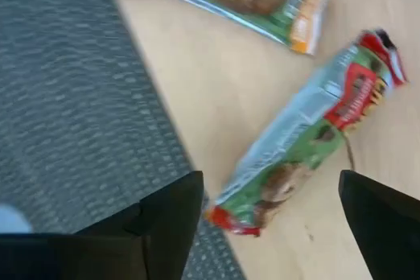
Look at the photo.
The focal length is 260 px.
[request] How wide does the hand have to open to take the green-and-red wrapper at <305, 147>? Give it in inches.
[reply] 1.4 in
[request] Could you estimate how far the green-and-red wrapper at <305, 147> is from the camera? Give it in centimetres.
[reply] 13.0 cm
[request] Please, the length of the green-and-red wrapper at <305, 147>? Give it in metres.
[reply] 0.133 m
